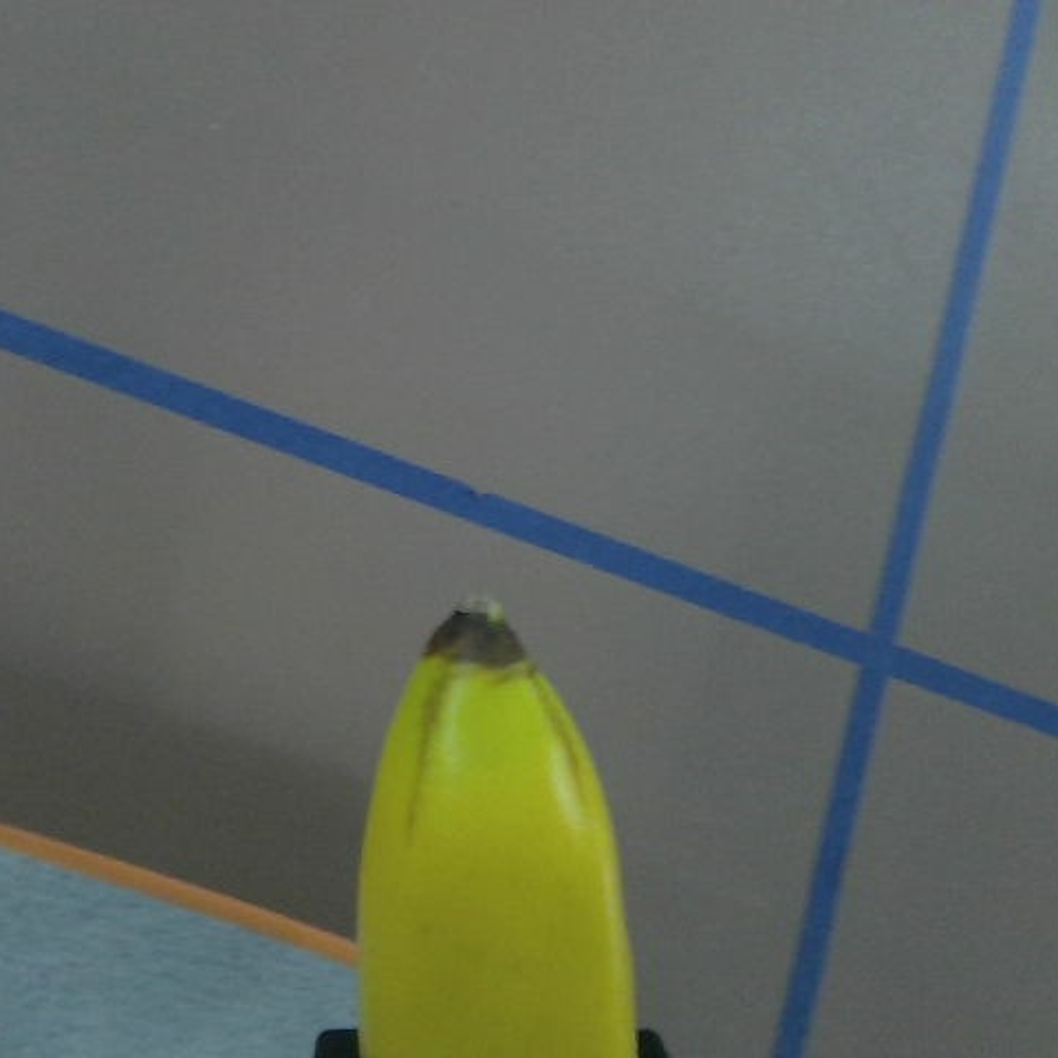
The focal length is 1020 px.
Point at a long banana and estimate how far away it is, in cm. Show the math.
Pixel: (492, 926)
Edges: (366, 828), (611, 828)
Span in the image = 611 - 366 = 245 px
Physical span ≈ 3.5 cm
Depth = focal length · physical span / span in the image = 1020 · 3.5 / 245 = 14.6 cm
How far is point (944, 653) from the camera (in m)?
0.320
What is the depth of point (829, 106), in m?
0.328
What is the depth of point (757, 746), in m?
0.304
